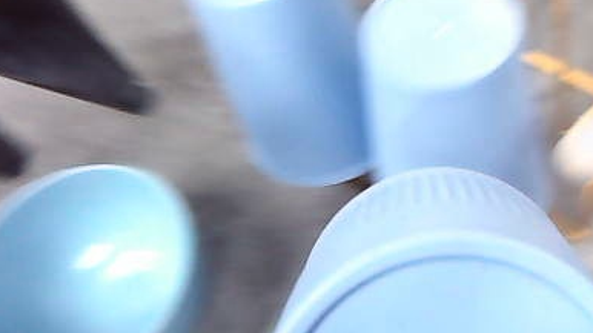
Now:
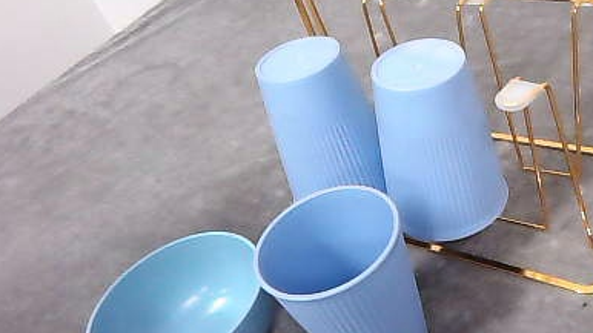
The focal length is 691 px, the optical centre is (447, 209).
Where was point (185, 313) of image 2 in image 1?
[83, 269]
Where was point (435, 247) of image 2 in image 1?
hidden
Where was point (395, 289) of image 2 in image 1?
out of view
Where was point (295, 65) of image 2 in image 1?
out of view
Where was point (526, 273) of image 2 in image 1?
hidden
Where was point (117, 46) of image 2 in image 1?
out of view
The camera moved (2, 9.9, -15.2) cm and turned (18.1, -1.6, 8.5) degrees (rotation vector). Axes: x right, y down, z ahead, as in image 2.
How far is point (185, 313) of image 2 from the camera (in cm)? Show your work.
In image 1: (83, 269)
Lens distortion: small
Corrected for the turn = (83, 269) rotated by (-18.1, 1.6, -8.5) degrees = (105, 558)
Parallax in y = 558 − 313 = 245 px
Pixels from centre = 558 − 209 = 349 px
Depth = (focal length × move down − pixels from centre × move ahead) / parallax = (691 × 9.9 − 349 × (-15.2)) / 245 = (6840.9 − (-5304.8)) / 245 = 12145.7 / 245 = 49.6 cm
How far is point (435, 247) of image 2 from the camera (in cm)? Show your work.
In image 1: hidden, so can't triangulate
Depth ≈ 49.8 cm
